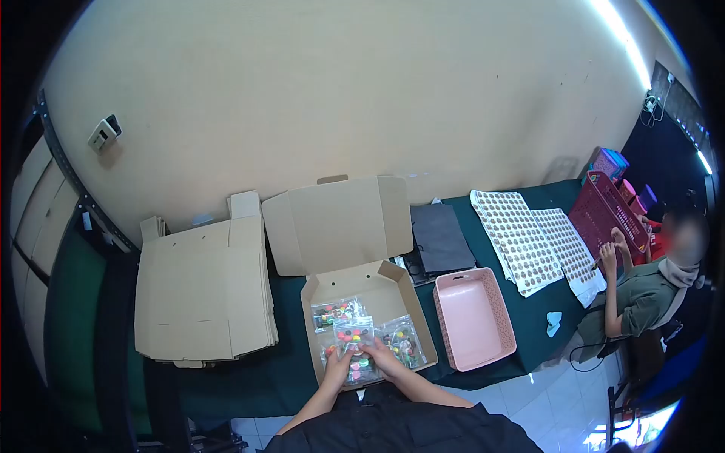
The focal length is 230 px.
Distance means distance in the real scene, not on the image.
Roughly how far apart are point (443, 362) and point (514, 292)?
0.374 m

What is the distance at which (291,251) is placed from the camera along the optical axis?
733 mm

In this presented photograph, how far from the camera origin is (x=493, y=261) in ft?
2.606

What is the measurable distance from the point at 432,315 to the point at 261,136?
2.664 feet

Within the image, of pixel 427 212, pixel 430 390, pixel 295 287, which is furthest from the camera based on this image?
pixel 427 212

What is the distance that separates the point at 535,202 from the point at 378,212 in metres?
0.931

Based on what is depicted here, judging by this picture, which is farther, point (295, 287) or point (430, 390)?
point (295, 287)

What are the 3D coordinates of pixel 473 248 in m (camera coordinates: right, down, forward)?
(0.415, 0.071, 0.831)

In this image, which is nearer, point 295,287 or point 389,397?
point 389,397

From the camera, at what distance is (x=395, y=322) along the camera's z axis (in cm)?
66.4

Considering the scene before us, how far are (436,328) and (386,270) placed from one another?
10.11 inches

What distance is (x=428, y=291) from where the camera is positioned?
0.755m

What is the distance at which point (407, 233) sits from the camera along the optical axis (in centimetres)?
80.0

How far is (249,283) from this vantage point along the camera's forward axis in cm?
50.7

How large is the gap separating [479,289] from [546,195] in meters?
0.847

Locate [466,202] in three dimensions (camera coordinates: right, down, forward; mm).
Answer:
(455, -127, 986)

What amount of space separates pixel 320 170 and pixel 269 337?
20.60 inches

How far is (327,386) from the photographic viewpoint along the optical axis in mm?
402

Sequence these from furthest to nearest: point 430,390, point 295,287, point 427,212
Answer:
point 427,212 → point 295,287 → point 430,390

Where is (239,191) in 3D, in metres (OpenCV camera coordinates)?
(-0.407, -0.124, 0.652)

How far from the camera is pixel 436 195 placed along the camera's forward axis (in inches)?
38.04

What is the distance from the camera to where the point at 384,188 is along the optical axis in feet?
2.562

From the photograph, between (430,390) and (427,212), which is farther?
(427,212)
